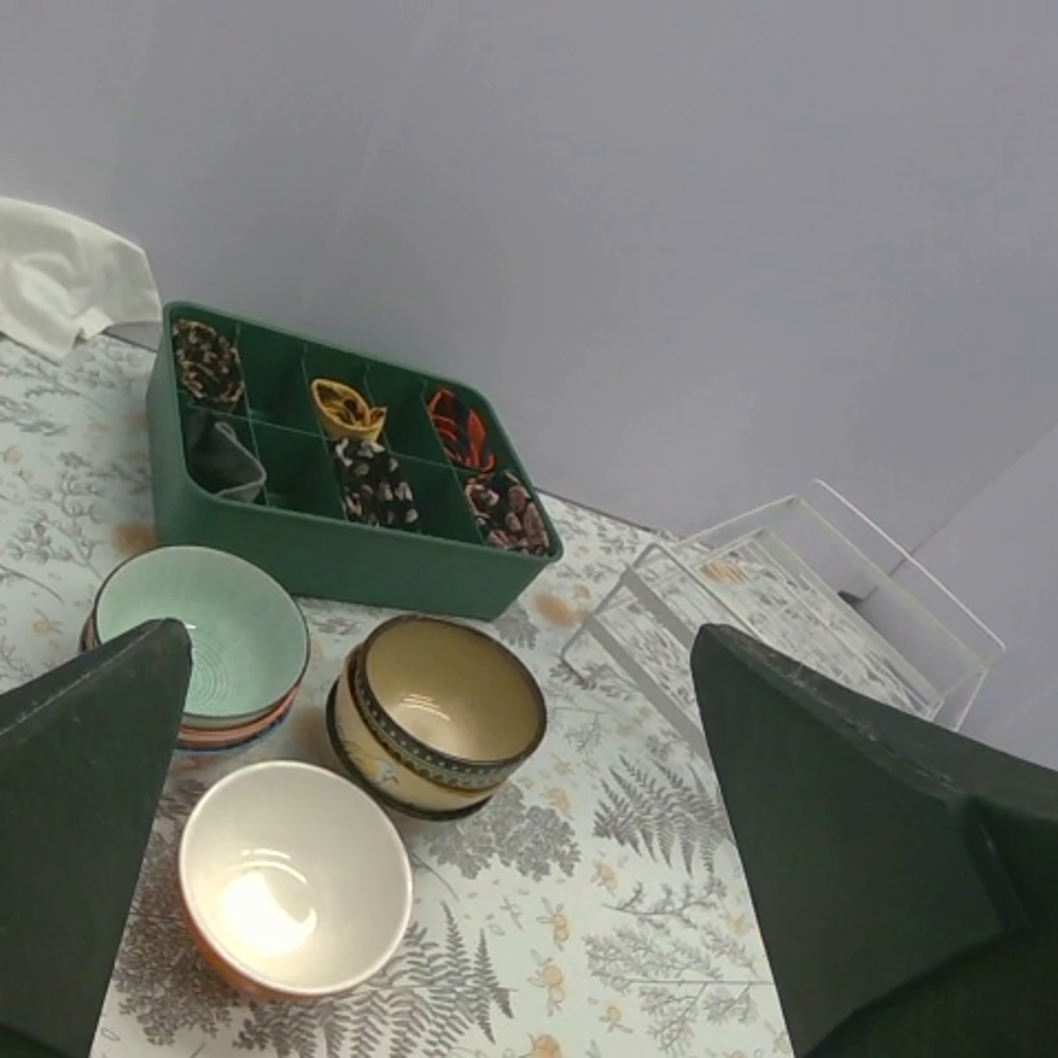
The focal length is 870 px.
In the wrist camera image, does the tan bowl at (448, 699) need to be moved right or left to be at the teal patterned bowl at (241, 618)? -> Left
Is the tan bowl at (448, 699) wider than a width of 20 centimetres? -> Nope
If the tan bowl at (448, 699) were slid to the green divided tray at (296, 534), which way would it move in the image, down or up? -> Up
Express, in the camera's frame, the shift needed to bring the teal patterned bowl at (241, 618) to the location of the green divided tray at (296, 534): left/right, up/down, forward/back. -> 1.9 centimetres to the right, 4.8 centimetres up, 7.4 centimetres forward
